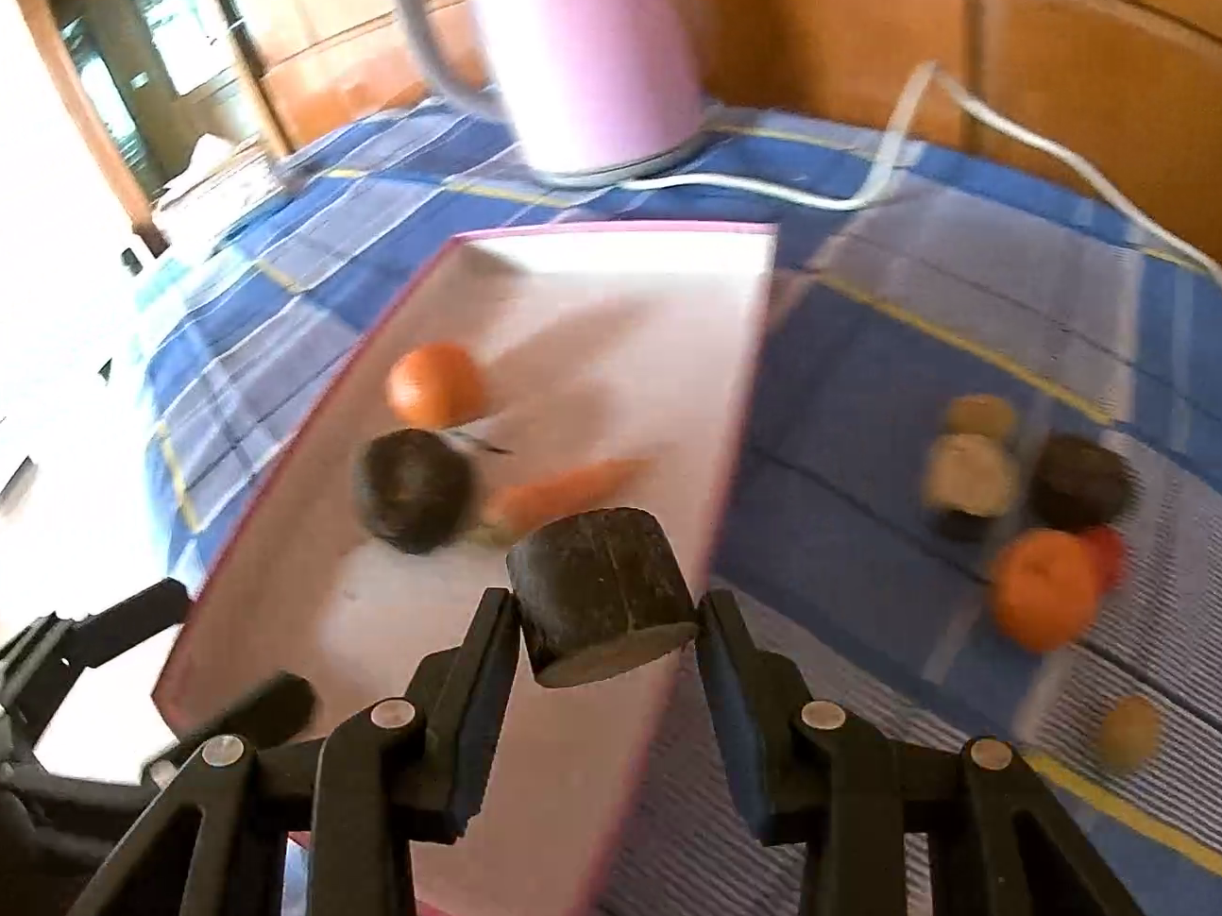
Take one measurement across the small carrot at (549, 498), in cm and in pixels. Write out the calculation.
Actual size ~ 6.3 cm
Endpoints: (489, 521), (647, 462)
Apparent size = sqrt((647 - 489)**2 + (521 - 462)**2) = 169 px
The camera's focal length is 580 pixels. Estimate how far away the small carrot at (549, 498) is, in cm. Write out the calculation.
Depth = focal length * actual size / apparent size = 580 * 6.3 / 169 = 21.6 cm
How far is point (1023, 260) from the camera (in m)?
0.252
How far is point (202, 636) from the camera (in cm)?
18.9
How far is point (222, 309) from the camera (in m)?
0.446
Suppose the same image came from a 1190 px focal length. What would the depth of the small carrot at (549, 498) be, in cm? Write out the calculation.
Depth = focal length * actual size / apparent size = 1190 * 6.3 / 169 = 44.4 cm
